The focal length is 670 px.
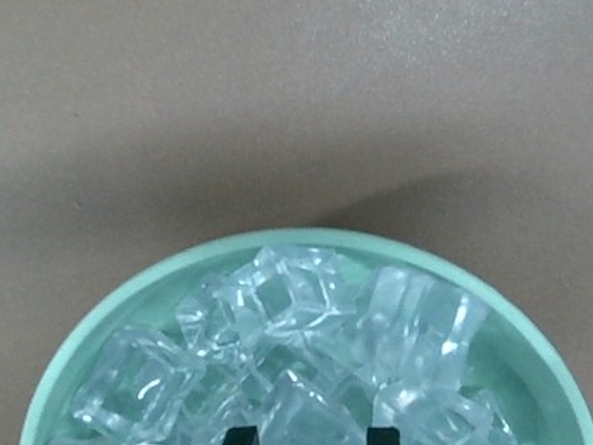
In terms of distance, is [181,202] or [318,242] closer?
[318,242]

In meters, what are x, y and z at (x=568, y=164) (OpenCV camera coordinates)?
(0.076, -0.016, 0.179)

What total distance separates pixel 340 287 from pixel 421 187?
41 mm

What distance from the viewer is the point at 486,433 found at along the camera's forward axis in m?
0.165

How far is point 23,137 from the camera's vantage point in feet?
0.639

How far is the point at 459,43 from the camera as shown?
17.7 centimetres

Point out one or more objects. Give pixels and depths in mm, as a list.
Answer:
- ice (318,435): 169 mm
- green bowl (59,375): 157 mm

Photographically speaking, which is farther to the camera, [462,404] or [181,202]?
[181,202]

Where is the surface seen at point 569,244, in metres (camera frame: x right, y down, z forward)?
(0.078, 0.006, 0.183)

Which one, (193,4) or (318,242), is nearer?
(318,242)

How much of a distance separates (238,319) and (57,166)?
72 millimetres

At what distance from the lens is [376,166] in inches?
7.30

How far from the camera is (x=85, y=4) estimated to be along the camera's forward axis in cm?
18.6

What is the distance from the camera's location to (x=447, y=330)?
0.533ft

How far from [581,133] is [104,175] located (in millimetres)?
134

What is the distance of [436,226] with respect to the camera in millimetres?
187

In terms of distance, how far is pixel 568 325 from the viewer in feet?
0.616
